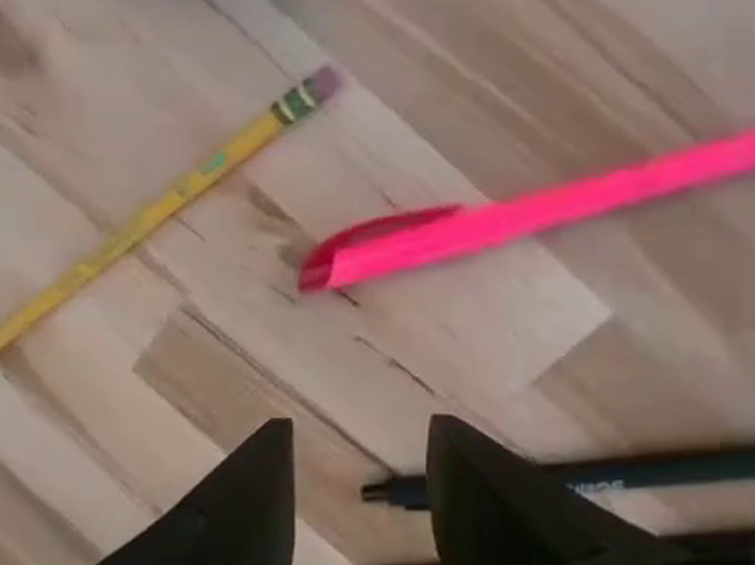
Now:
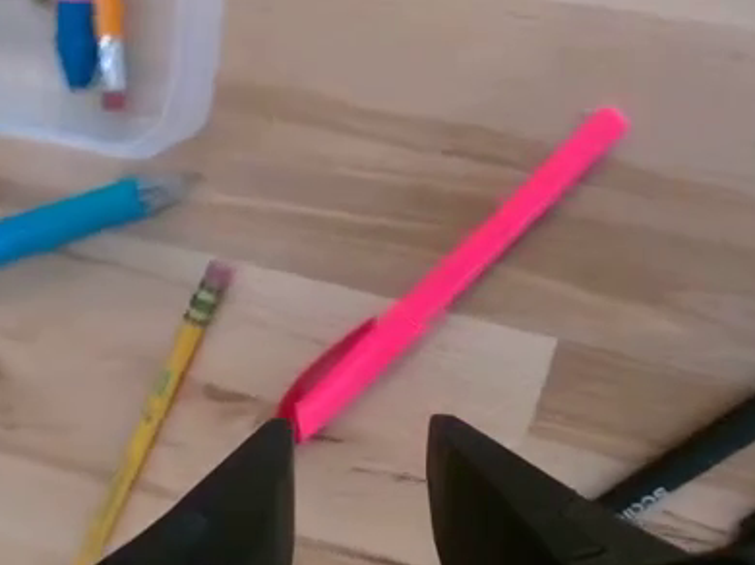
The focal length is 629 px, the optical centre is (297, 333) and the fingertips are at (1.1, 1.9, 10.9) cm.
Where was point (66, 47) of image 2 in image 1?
out of view
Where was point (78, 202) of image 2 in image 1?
out of view
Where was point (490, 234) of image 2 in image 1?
[620, 184]
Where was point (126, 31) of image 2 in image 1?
out of view
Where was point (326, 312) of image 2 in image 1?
[414, 176]
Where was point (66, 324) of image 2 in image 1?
[139, 50]
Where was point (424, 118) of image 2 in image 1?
[639, 33]
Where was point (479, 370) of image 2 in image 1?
[522, 302]
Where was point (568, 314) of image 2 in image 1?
[639, 295]
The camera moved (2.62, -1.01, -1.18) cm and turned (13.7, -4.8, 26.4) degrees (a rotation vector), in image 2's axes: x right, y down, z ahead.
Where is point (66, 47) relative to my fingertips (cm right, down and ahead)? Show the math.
Match in image 1: out of view, so can't triangulate
Estimated depth ≈ 18.4 cm
Right of the camera = (x - centre x) × depth / focal length = (66 - 297) × 18.4 / 629 = -6.8 cm
Down from the camera = (y - centre y) × depth / focal length = (47 - 333) × 18.4 / 629 = -8.4 cm
From the fingertips = (right, down, depth) - fingertips = (-6.8, -8.4, 18.4) - (1.1, 1.9, 10.9) = (-7.9, -10.3, 7.5) cm
If I closed now, would that point be between the fingertips? no
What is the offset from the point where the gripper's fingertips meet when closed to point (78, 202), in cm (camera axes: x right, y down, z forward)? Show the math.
Match in image 1: out of view, so can't triangulate
Estimated depth ≈ 20.0 cm
Right of the camera = (x - centre x) × depth / focal length = (78 - 297) × 20.0 / 629 = -7.0 cm
Down from the camera = (y - centre y) × depth / focal length = (202 - 333) × 20.0 / 629 = -4.2 cm
From the fingertips = (right, down, depth) - fingertips = (-7.0, -4.2, 20.0) - (1.1, 1.9, 10.9) = (-8.1, -6.1, 9.1) cm
If I closed now, would that point be between the fingertips? no
